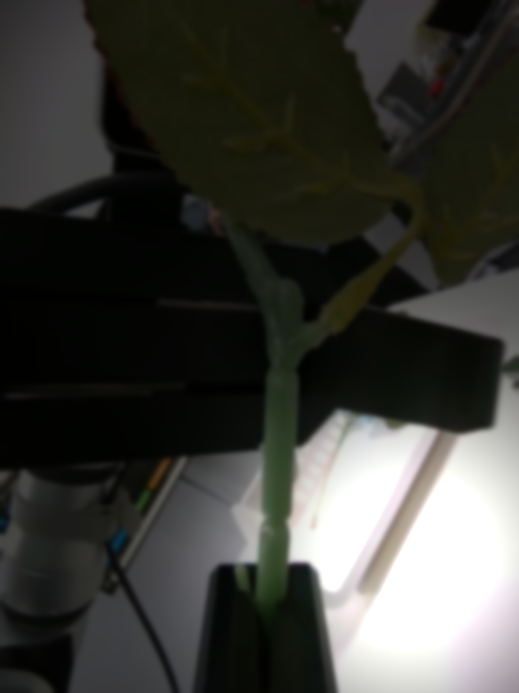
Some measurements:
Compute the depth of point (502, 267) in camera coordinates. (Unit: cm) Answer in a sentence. From the lens, point (502, 267) is about 212.2 cm away.
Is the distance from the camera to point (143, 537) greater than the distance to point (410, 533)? Yes.
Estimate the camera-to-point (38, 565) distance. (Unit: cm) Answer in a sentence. From where the picture was taken, point (38, 565) is about 28.0 cm away.
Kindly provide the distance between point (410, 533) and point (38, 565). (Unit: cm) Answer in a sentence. Going straight from point (410, 533) to point (38, 565) covers 40.6 cm.
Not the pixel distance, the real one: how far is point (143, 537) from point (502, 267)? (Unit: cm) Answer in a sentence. The Euclidean distance from point (143, 537) to point (502, 267) measures 201.3 cm.
